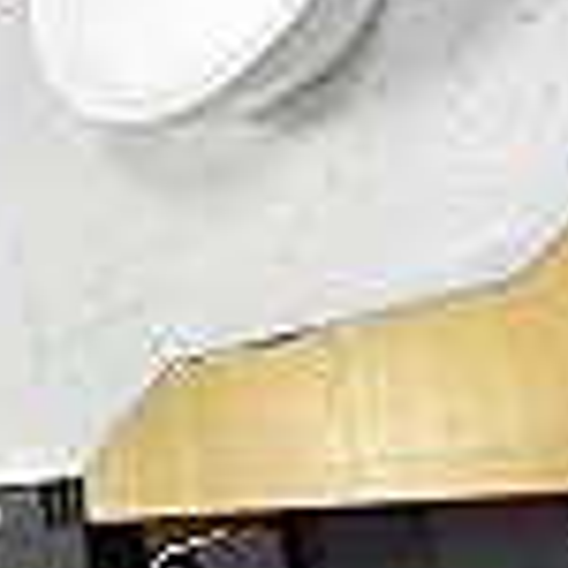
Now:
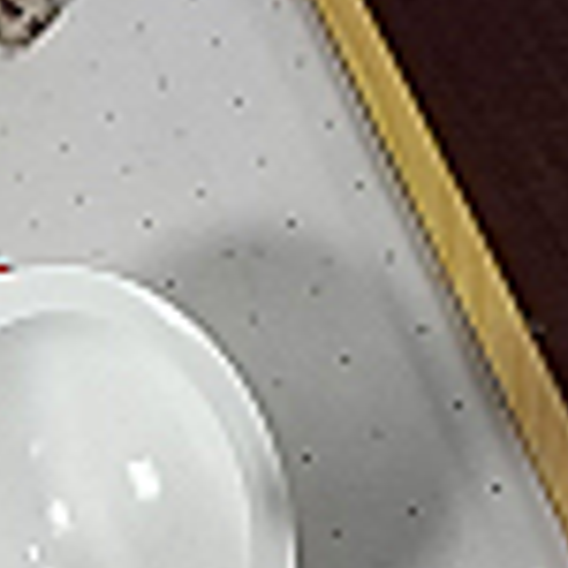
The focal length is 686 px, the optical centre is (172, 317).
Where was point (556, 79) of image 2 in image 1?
out of view
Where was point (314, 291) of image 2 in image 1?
out of view
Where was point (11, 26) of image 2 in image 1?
out of view
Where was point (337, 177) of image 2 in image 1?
out of view
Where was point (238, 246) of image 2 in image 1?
out of view
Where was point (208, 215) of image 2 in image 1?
out of view
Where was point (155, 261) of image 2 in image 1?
out of view
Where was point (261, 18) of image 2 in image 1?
out of view
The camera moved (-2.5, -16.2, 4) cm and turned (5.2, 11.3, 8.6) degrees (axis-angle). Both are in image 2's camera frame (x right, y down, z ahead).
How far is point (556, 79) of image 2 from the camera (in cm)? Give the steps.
Match in image 1: out of view, so can't triangulate
Depth by eye ≈ 85.3 cm
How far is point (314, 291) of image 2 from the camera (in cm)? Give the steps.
Match in image 1: out of view, so can't triangulate
Depth by eye ≈ 22.1 cm
